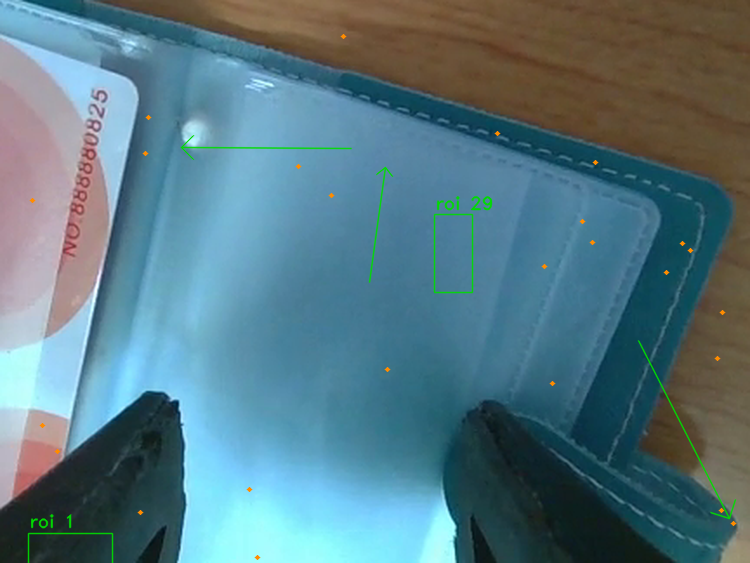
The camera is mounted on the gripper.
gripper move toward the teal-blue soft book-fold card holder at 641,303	4.5 centimeters to the right, 1.4 centimeters up, 1.1 centimeters forward
